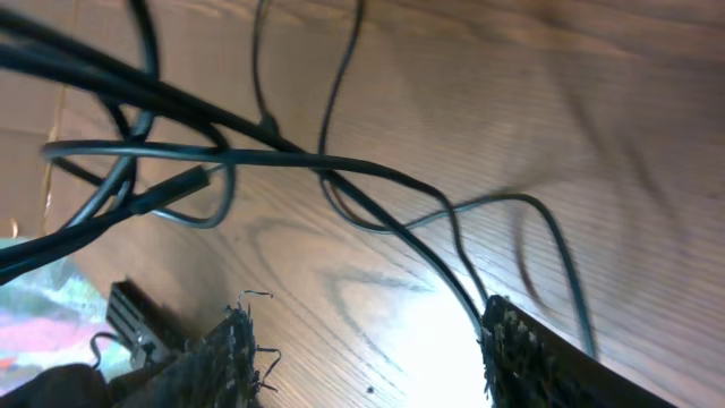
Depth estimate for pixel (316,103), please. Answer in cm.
34.2cm

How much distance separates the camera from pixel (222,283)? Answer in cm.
41.8cm

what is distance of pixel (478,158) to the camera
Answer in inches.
10.1in

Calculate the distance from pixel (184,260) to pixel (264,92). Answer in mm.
237mm

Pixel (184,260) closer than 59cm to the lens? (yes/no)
yes

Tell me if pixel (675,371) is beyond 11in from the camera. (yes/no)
no

